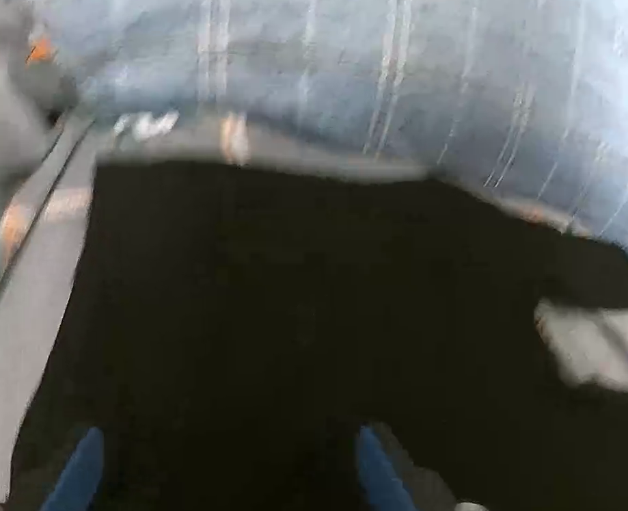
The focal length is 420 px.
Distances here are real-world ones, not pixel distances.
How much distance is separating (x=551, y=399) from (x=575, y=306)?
4.77 inches

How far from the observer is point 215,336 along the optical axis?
0.19m

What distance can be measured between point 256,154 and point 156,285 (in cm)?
16.2

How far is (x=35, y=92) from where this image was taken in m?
0.25

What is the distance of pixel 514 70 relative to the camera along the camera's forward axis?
0.39 metres

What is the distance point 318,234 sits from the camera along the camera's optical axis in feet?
0.83

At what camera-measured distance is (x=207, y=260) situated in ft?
0.71

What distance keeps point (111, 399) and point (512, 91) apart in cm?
45.7

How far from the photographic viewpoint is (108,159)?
0.858 ft

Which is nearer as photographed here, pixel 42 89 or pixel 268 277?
pixel 268 277

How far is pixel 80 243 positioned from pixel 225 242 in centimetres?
8.6

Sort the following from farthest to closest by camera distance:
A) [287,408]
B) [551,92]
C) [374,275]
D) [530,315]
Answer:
1. [551,92]
2. [530,315]
3. [374,275]
4. [287,408]

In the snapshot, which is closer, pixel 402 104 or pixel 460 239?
pixel 460 239

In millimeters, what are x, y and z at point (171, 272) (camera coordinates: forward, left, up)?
(205, 72, -8)

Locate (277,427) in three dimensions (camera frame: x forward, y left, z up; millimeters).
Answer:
(164, 14, -71)

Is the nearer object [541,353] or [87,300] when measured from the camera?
[87,300]

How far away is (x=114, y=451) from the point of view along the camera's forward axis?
0.14 meters

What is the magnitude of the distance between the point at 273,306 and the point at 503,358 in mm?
145

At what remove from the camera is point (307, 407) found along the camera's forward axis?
0.17 metres

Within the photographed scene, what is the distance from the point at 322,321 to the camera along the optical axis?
0.690ft

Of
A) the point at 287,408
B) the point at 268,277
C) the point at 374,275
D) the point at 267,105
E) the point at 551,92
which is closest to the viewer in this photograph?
the point at 287,408

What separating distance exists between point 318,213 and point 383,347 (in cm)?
9.8

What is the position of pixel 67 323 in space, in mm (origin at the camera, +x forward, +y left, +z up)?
(170, 114, -30)
